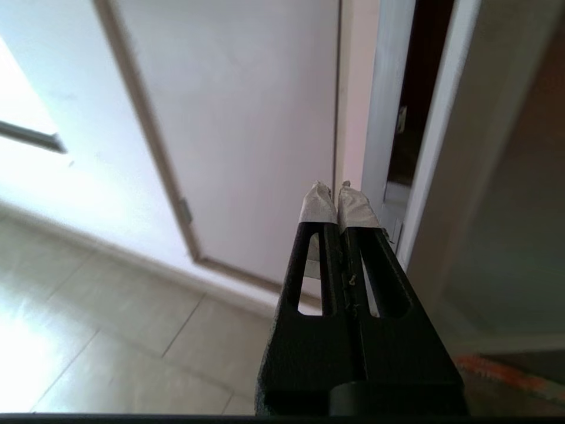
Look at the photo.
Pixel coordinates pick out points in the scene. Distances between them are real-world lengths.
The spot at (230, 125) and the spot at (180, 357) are 91 cm apart.
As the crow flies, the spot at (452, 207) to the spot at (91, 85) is 104 cm.
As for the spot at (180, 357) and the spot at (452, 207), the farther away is the spot at (180, 357).
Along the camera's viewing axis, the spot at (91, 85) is 100 cm out.
